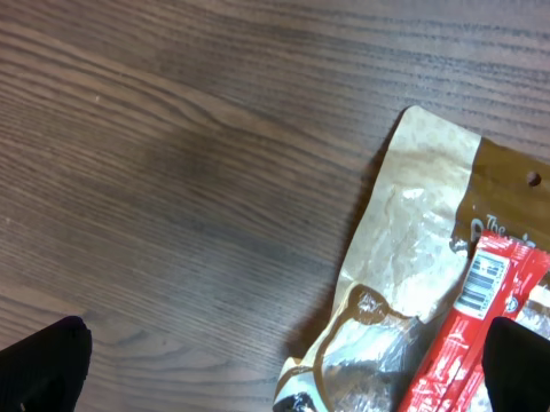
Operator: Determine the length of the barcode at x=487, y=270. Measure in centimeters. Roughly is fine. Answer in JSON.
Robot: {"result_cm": 3}
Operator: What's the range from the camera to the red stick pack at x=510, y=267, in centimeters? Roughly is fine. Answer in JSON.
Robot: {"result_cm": 18}
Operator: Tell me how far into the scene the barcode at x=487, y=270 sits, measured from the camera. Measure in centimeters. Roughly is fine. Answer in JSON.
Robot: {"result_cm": 18}
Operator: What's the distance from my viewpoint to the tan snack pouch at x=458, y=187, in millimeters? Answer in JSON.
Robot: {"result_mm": 194}
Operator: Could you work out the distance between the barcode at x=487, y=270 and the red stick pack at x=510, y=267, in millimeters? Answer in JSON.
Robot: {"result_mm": 10}
